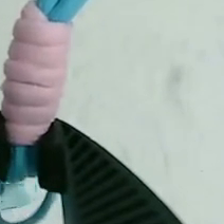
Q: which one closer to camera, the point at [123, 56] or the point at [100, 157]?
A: the point at [100, 157]
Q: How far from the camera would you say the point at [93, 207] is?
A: roughly 101 mm
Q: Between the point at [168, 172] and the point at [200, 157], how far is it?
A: roughly 23 mm
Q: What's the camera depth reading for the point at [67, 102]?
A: roughly 321 mm
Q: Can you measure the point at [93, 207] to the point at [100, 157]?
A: roughly 20 mm
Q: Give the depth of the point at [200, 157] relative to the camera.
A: roughly 331 mm
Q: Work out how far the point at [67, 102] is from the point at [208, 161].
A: roughly 100 mm
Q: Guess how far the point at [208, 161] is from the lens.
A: roughly 331 mm
